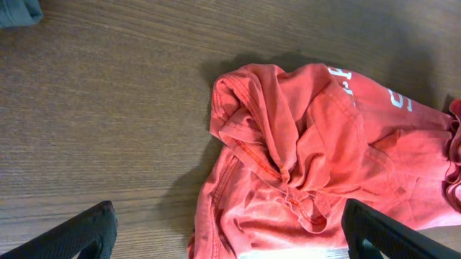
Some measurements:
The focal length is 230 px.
Query: Is the lettered red cloth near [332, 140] positioned to the left or right of the gripper in this frame?
Result: Right
Query: 80 millimetres forward along the gripper axis — would that still leave it short of the lettered red cloth? True or false?
Result: True
